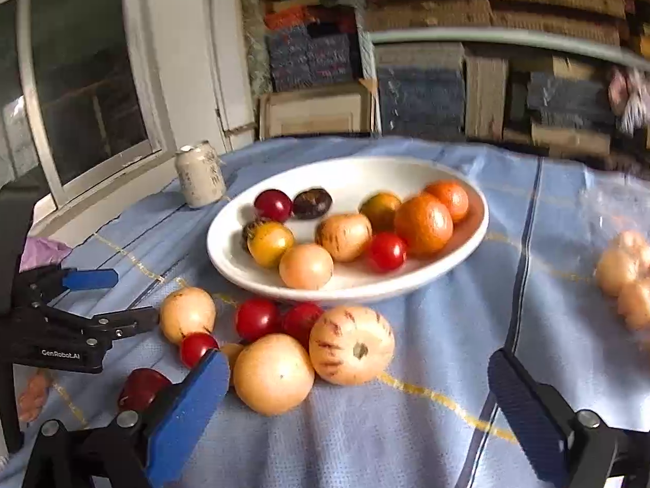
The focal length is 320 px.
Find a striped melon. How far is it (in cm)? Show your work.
Position in the image: (351, 345)
Endpoints: (309, 345), (395, 345)
Size in the image = 395 - 309 = 86 px
Physical size ≈ 4.7 cm
Depth = focal length · physical size / size in the image = 320 · 4.7 / 86 = 17.5 cm
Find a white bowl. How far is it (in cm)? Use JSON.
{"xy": [238, 254], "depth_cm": 27.7}
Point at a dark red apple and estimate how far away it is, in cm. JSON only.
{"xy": [142, 387], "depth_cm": 14.0}
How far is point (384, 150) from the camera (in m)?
0.530
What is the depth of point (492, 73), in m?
1.050
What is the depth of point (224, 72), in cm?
130.3
